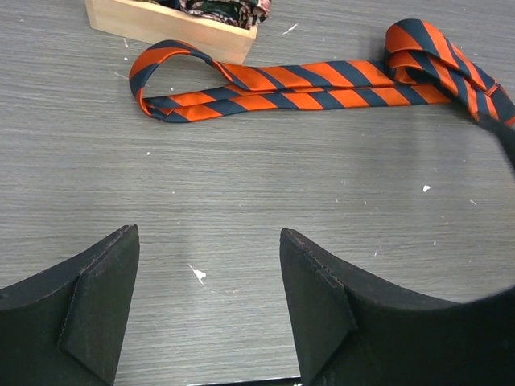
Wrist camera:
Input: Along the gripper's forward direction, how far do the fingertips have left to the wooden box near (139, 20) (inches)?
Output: Approximately 10.0 inches.
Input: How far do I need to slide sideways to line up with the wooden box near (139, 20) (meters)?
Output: Maybe 0.068 meters left.
